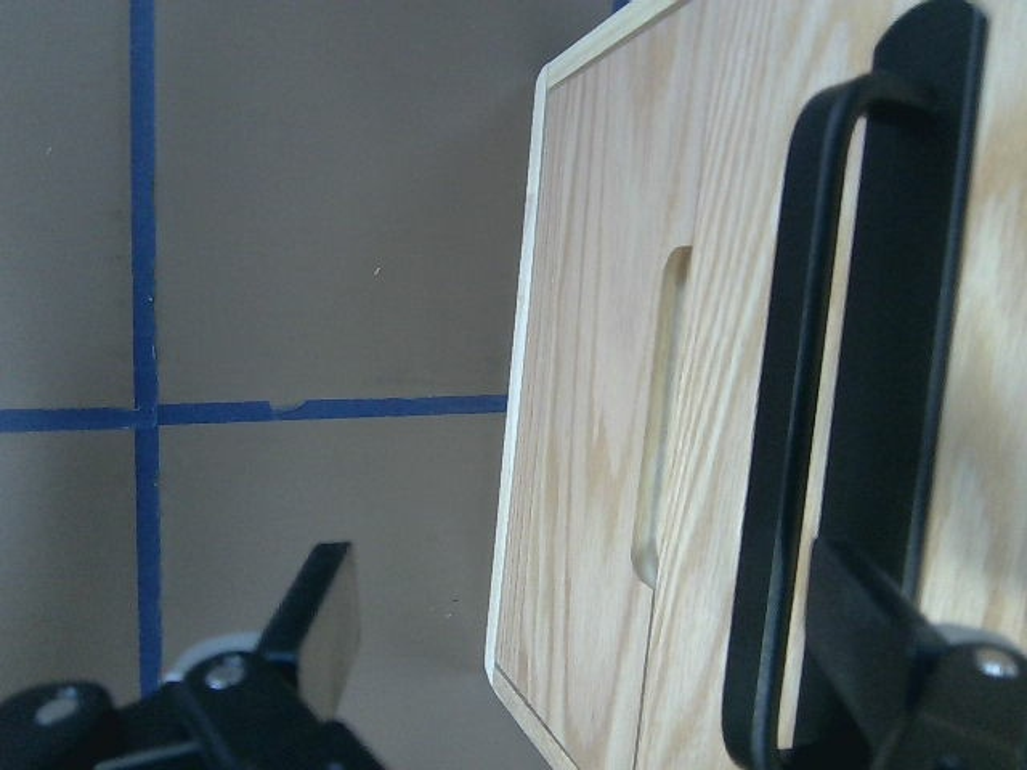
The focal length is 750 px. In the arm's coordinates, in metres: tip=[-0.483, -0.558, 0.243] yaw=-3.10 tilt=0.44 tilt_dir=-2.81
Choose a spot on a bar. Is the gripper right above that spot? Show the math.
Bar: at (787, 401)
Where the gripper would land: (364, 426)
Offset right in the image ~ 0.044 m
Offset up in the image ~ 0.033 m
Image right, in the arm's axes = (cos(yaw), sin(yaw)) = (cos(-3.10), sin(-3.10)) = (-0.999, -0.042)
Image up, in the arm's axes = (-sin(yaw), cos(yaw)) = (0.042, -0.999)
Move = offset right * image right + offset up * image up = 0.044 * (-0.999, -0.042) + 0.033 * (0.042, -0.999) = (-0.043, -0.035) m
Target = tip + move = (-0.483, -0.558) + (-0.043, -0.035) = (-0.526, -0.593) m
Length of the move = sqrt((-0.043)**2 + (-0.035)**2) = 0.055 m
Lined up (within 0.02 m)? 0.055 >= 0.02, so no
